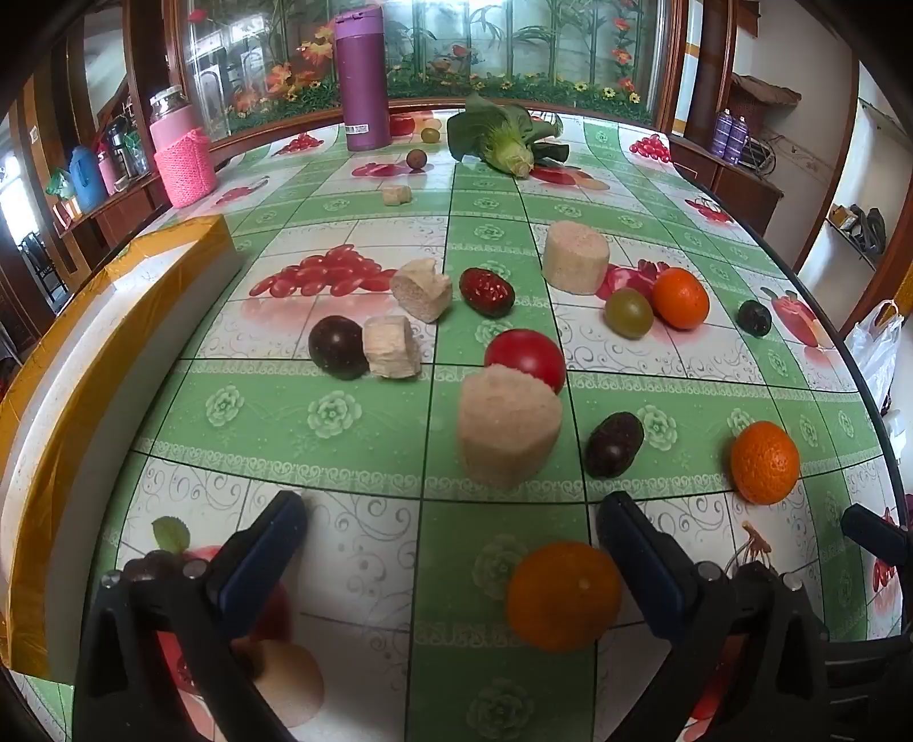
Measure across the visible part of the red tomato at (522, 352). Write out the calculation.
Real span ≈ 3.0 cm
Endpoints: (491, 340), (565, 370)
Span in pixels = √((565 - 491)² + (370 - 340)²) = 80 px
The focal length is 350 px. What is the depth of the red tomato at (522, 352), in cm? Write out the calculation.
Depth = focal length · real span / span in pixels = 350 · 3.0 / 80 = 13.1 cm
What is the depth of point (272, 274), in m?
0.195
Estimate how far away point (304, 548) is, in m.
0.102
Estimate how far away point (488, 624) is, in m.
0.089
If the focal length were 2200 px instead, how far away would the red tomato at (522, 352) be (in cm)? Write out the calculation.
Depth = focal length · real span / span in pixels = 2200 · 3.0 / 80 = 82.5 cm
